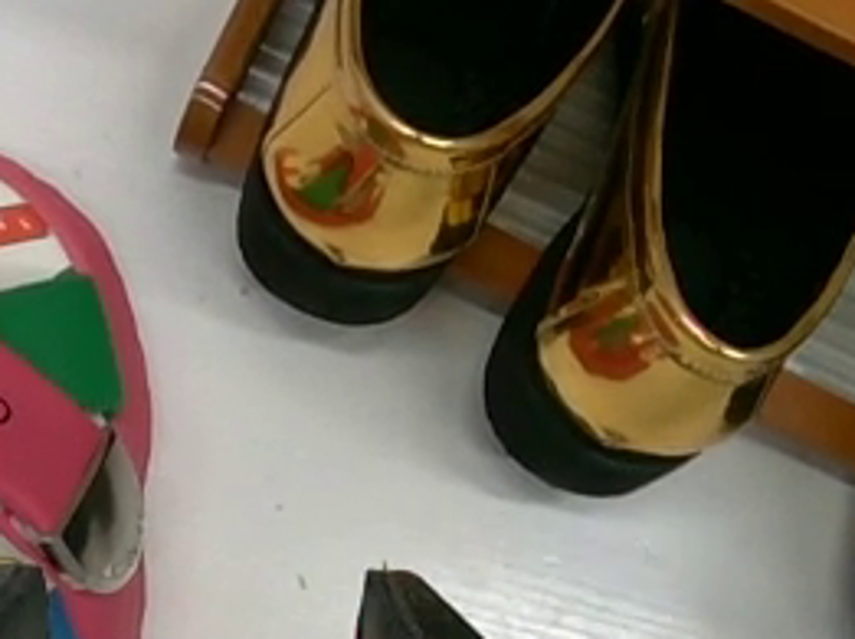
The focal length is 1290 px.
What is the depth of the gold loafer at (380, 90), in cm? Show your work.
Actual size ≈ 6.5 cm
Edges: (303, 52), (520, 161)
Size in the image = √((520 − 303)² + (161 − 52)²) = 243 px
Depth = focal length × actual size ÷ size in the image = 1290 × 6.5 ÷ 243 = 34.5 cm
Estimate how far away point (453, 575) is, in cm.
43.0
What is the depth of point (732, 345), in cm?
31.8
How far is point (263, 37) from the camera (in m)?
0.416
